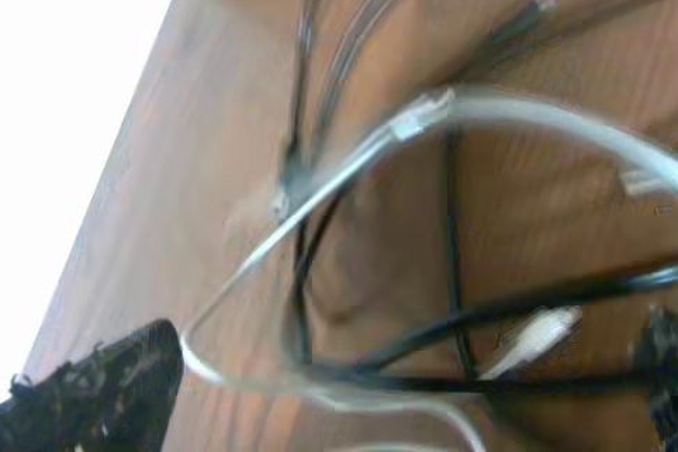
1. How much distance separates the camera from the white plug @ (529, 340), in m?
About 0.158m.
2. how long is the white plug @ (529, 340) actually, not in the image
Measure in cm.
About 4.2cm.
